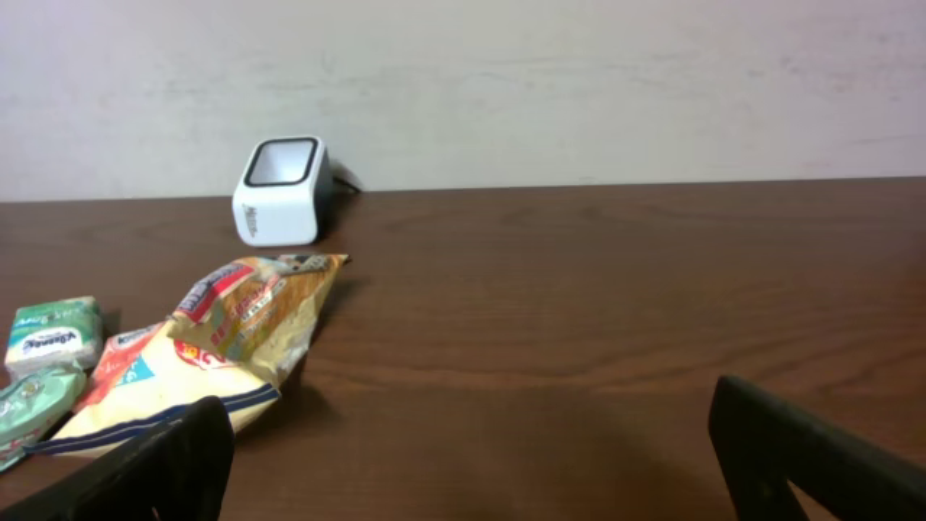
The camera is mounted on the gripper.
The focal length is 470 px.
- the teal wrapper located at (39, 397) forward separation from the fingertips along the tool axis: 15 centimeters
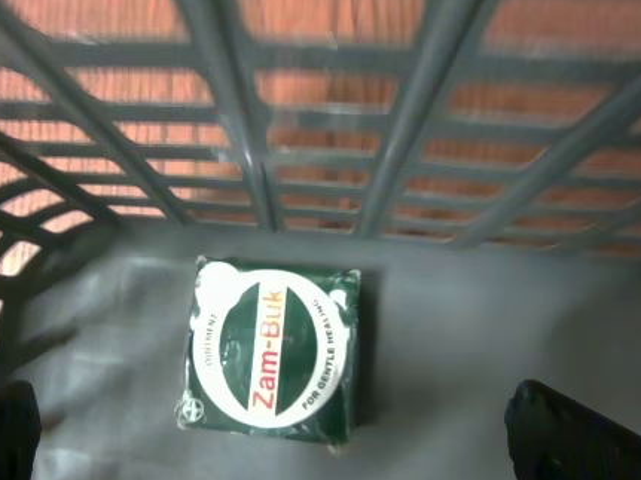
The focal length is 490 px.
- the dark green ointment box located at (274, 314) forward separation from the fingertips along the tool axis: 8 centimeters
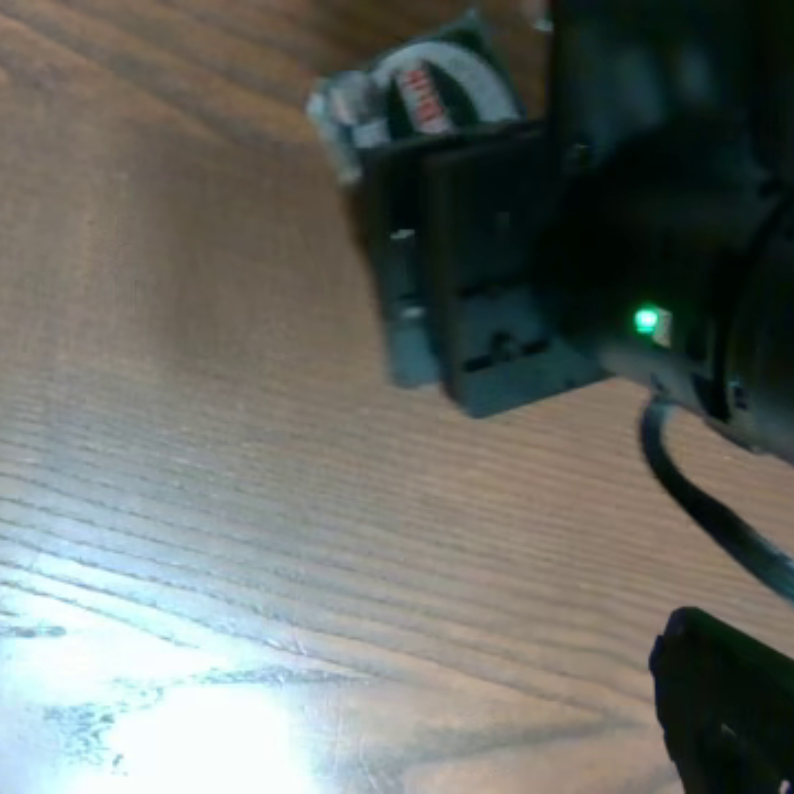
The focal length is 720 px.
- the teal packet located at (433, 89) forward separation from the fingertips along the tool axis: 19 centimeters
